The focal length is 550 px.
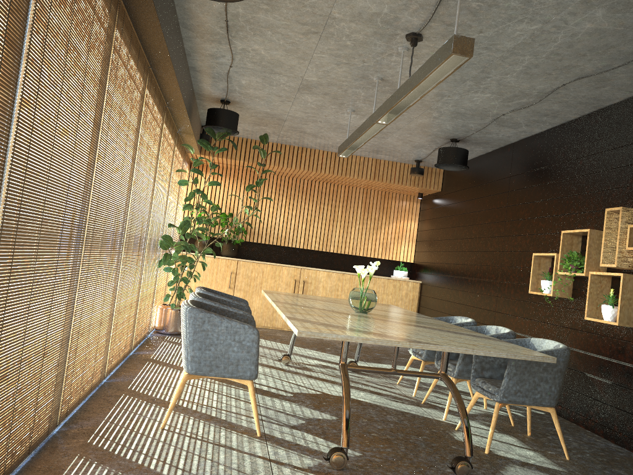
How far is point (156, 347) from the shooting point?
23.8 ft

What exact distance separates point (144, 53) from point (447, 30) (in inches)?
106

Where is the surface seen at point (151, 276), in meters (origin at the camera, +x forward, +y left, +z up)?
(7.57, 2.27, -0.54)

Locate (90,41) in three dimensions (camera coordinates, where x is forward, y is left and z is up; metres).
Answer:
(3.36, 1.38, 1.20)

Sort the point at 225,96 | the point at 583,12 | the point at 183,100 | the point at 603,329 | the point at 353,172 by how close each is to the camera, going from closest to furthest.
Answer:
the point at 583,12
the point at 603,329
the point at 183,100
the point at 225,96
the point at 353,172

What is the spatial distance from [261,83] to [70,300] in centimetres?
400

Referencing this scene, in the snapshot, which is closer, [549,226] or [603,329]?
[603,329]

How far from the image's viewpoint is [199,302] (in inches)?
185

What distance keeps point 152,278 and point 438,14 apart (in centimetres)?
512

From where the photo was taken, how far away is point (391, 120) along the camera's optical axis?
5505mm

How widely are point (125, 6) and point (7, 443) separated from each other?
9.92 ft

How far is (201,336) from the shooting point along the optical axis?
13.6 ft

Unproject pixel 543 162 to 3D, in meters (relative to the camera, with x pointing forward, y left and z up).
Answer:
(7.21, -2.98, 0.99)

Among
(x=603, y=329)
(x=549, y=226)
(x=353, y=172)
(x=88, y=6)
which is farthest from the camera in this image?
(x=353, y=172)

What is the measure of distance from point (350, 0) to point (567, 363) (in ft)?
11.5

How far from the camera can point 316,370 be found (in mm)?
7089

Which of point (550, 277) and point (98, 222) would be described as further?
point (550, 277)

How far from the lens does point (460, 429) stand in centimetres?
511

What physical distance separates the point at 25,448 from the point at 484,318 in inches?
259

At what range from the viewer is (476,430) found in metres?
5.16

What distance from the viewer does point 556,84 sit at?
18.5 feet

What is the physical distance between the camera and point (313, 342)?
9.55 metres

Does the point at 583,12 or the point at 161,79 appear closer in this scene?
the point at 583,12
